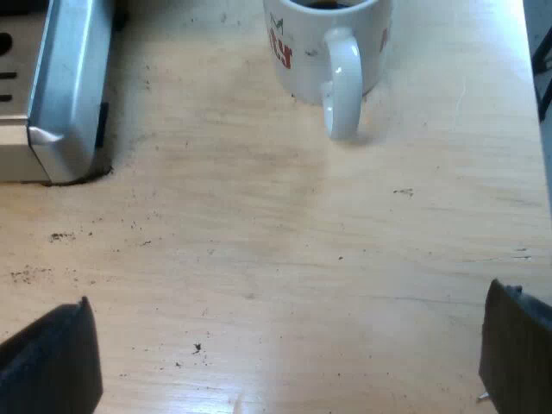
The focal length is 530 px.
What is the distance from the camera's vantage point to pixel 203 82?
0.39m

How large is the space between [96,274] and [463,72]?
287 millimetres

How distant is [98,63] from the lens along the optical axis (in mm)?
361

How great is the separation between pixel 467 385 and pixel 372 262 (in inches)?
3.48

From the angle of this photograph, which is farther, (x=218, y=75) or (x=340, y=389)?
(x=218, y=75)

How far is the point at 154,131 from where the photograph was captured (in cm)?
37.7

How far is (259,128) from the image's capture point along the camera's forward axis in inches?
14.65

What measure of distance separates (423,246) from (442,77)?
127 millimetres

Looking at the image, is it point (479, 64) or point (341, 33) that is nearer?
point (341, 33)

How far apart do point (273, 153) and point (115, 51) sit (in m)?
0.15

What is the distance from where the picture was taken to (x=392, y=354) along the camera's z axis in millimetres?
313

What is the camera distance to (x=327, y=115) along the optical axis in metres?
0.35

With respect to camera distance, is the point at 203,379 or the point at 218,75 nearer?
the point at 203,379

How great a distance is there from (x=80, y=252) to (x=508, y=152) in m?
0.29

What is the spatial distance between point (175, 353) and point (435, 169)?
0.672ft

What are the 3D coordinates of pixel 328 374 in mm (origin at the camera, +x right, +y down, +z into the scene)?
(26, 93, 311)

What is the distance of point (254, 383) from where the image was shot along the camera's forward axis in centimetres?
31.3

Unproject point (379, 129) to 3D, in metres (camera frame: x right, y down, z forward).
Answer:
(0.066, -0.060, 0.365)

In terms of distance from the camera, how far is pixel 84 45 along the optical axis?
0.34 meters

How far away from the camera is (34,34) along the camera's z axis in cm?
33.7

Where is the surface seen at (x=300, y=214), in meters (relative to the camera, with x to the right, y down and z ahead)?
(0.011, -0.001, 0.348)
